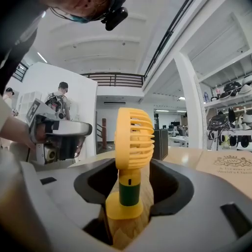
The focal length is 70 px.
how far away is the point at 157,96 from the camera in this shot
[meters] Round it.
Roughly 3.44 meters from the viewpoint.
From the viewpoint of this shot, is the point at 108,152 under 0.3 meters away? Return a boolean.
False
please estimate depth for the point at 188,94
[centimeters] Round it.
About 93 centimeters from the camera.
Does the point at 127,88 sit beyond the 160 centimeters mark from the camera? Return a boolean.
True
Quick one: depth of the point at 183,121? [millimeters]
Depth: 4734 millimeters.
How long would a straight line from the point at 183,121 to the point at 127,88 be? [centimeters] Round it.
About 480 centimeters, straight-line.
